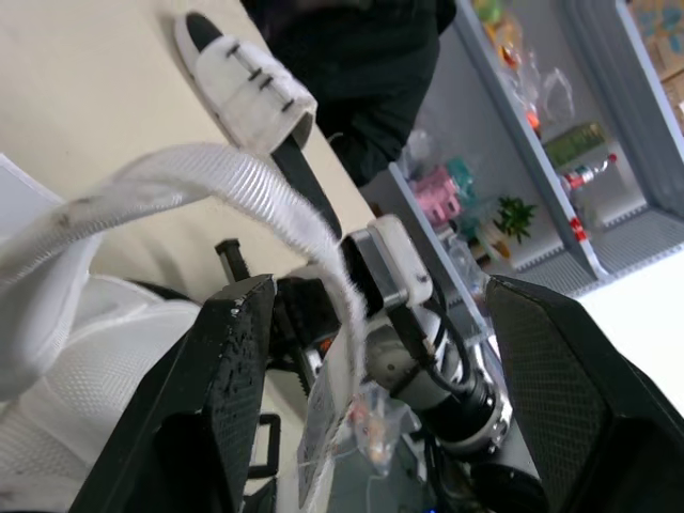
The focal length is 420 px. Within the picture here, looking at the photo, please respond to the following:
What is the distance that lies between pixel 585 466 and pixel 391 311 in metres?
0.148

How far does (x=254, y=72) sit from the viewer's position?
1.238ft

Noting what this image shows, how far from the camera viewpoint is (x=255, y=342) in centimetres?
8.9

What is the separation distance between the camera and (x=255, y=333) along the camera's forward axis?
0.089m

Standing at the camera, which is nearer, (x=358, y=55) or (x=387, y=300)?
(x=387, y=300)

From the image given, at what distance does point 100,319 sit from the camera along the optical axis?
0.139 m

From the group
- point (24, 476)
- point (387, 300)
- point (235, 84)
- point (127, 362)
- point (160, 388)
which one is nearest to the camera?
point (160, 388)

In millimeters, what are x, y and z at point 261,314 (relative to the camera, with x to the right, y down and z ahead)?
(-18, 13, 95)

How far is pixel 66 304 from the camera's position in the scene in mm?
100

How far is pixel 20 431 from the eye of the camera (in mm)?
101

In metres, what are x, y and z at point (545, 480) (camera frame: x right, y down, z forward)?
(0.037, 0.041, 0.077)

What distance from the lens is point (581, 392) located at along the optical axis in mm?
64

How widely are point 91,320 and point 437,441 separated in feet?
0.934

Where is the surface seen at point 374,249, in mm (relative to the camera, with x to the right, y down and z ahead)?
(16, -4, 210)

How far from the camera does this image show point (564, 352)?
0.223 ft

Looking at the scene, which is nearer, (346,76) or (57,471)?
(57,471)

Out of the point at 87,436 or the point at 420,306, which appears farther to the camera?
the point at 420,306

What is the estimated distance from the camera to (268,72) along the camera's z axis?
382mm

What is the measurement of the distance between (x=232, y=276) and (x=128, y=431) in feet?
0.632

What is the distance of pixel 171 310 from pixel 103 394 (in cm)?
6.0

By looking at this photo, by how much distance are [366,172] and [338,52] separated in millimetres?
256

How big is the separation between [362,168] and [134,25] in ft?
2.118

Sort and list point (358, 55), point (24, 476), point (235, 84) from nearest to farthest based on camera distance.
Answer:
point (24, 476), point (235, 84), point (358, 55)
